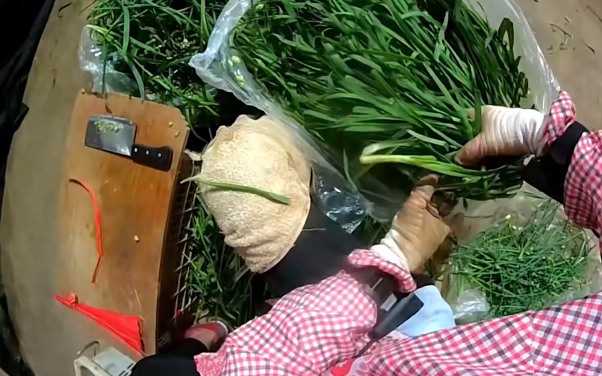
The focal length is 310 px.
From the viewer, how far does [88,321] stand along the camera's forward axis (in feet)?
1.952

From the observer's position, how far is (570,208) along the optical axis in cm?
23.7

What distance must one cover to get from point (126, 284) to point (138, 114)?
0.348 meters

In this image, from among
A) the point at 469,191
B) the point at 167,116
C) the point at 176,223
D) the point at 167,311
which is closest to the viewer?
the point at 469,191

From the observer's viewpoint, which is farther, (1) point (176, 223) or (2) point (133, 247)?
(1) point (176, 223)

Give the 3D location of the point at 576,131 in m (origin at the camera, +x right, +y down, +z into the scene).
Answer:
(0.293, -0.058, 0.228)

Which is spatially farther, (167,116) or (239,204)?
(167,116)

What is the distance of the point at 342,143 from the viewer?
0.446 metres

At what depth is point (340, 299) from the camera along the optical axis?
1.034ft

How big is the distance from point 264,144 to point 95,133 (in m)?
0.439

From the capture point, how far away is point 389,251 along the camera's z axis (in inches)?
13.73

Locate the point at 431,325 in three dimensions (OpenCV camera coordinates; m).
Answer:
(0.165, 0.186, 0.352)

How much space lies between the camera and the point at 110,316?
57.3cm

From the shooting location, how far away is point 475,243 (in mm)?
701

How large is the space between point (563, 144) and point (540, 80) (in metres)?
0.203

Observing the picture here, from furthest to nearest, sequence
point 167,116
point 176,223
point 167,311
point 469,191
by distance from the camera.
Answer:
point 167,311 > point 176,223 > point 167,116 > point 469,191

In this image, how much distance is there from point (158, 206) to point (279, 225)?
306 millimetres

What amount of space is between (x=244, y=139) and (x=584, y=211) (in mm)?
413

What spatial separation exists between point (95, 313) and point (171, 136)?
1.609 ft

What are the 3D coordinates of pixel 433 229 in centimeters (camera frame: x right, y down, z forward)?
(17.1, 5.6, 37.3)

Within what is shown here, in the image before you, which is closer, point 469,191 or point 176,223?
point 469,191

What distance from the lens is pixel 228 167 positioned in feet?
1.169

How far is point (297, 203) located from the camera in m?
0.371
